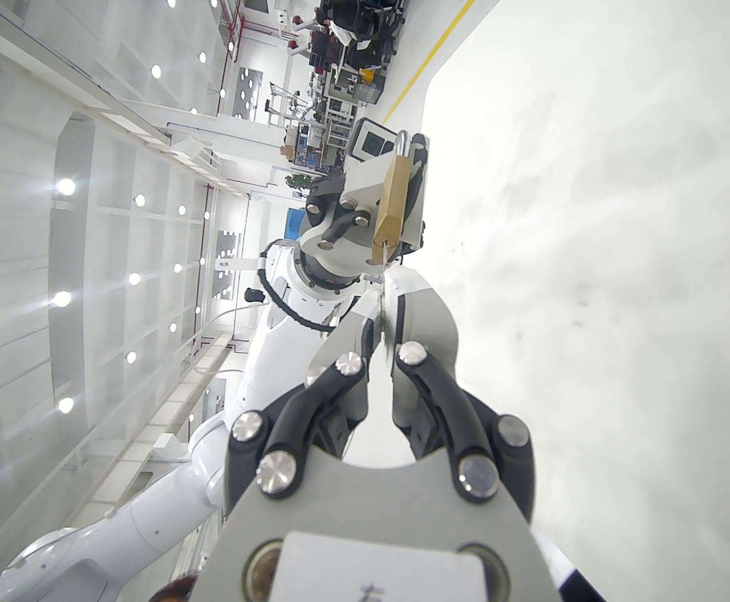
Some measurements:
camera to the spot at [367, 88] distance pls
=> 160.1 inches
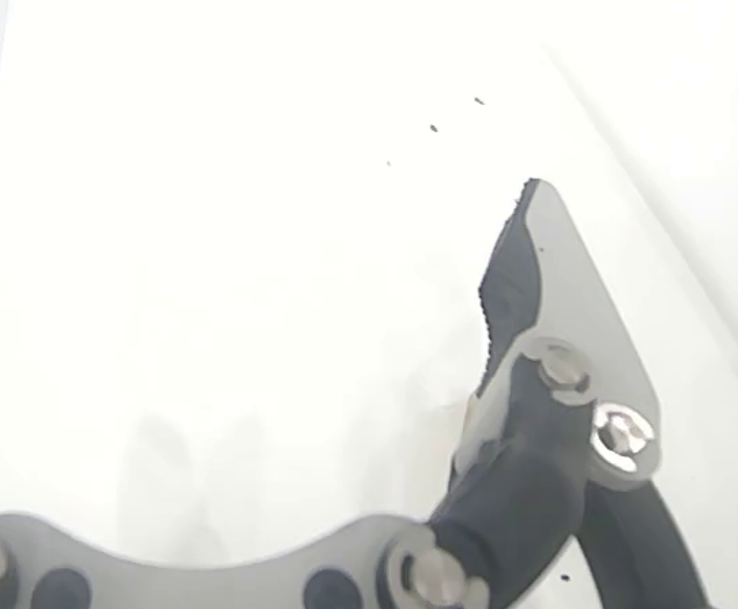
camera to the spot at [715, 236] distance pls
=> 10.2 inches
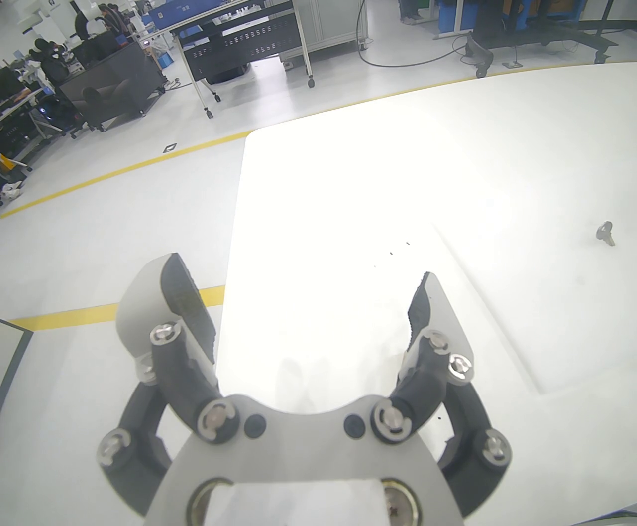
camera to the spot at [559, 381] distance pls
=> 6.9 inches
